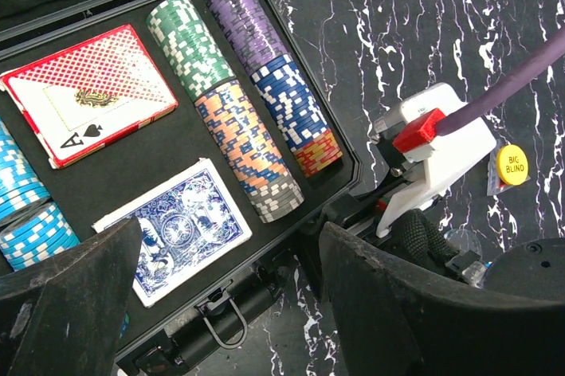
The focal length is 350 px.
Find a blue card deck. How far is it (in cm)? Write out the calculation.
Location: (175, 228)
Opposite edges: (150, 191), (201, 270)
Span in pixels = √((201 - 150)² + (270 - 191)²) = 94 px
True span ≈ 6.5 cm
Depth = focal length · true span / span in pixels = 350 · 6.5 / 94 = 24.2 cm
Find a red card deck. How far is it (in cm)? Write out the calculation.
Location: (88, 89)
Opposite edges: (28, 123), (151, 59)
Span in pixels = √((151 - 28)² + (123 - 59)²) = 139 px
True span ≈ 9.0 cm
Depth = focal length · true span / span in pixels = 350 · 9.0 / 139 = 22.7 cm
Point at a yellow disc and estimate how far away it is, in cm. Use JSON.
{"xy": [513, 164], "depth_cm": 41.8}
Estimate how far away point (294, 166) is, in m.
0.277
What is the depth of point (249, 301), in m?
0.286
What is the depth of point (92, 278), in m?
0.101
